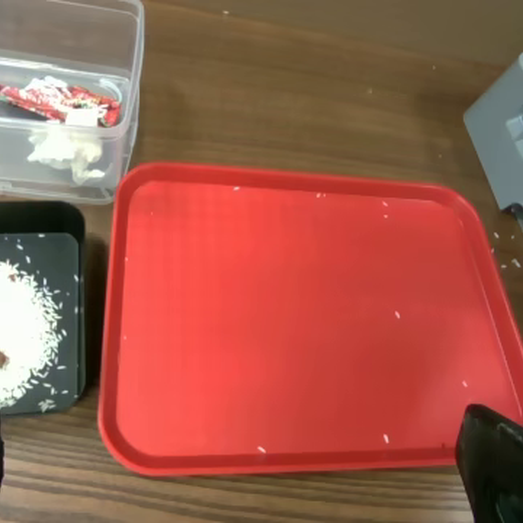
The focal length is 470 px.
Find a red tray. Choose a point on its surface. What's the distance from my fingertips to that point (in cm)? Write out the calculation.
Where the fingertips would meet: pixel (228, 429), depth ≈ 9.5 cm
Red tray: pixel (311, 334), depth ≈ 44.9 cm
Forward = object depth - fingertip depth = 44.9 - 9.5 = 35.4 cm
Right of the fingertips ≈ 7.6 cm
Down from the fingertips ≈ 3.5 cm
Distance = sqrt(forward^2 + right^2 + down^2) = sqrt(35.4^2 + 7.6^2 + 3.5^2) = 36.4 cm
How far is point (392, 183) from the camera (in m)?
0.54
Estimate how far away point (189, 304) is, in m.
0.44
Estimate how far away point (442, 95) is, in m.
0.66
